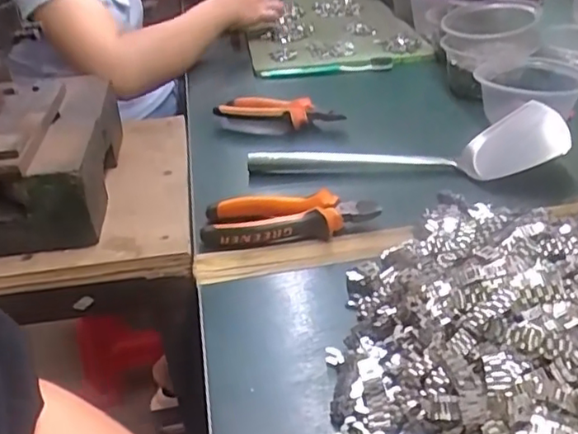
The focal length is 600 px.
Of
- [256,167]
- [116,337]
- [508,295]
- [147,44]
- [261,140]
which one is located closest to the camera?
[508,295]

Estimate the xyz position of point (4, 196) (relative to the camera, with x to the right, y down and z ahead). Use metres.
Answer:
(-0.245, -0.017, 0.521)

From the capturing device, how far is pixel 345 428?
0.347 meters

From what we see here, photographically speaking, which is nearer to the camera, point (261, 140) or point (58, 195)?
point (58, 195)

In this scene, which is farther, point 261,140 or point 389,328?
point 261,140

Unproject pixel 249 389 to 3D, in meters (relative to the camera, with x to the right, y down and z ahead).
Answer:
(-0.025, 0.110, 0.387)

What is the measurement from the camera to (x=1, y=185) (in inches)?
20.14

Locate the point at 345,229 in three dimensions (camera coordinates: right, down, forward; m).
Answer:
(0.048, 0.011, 0.520)

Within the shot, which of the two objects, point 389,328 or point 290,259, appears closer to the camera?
point 389,328

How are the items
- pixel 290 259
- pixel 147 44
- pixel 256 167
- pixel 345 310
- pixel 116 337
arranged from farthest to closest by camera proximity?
pixel 147 44, pixel 256 167, pixel 116 337, pixel 290 259, pixel 345 310

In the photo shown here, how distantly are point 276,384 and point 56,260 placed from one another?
25.6cm

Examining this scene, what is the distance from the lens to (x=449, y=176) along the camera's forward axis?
59.7cm

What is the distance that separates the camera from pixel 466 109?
799mm

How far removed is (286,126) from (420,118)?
27.3 centimetres

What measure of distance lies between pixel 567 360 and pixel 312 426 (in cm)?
15.3

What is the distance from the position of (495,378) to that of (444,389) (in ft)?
0.092

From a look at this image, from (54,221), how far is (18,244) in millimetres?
39

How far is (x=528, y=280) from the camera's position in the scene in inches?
15.60

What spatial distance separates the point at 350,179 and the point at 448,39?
0.302 m

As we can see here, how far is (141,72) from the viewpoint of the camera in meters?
1.057

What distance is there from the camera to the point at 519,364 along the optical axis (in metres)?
0.342

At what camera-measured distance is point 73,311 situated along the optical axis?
0.544 m

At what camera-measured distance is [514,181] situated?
56.9 cm
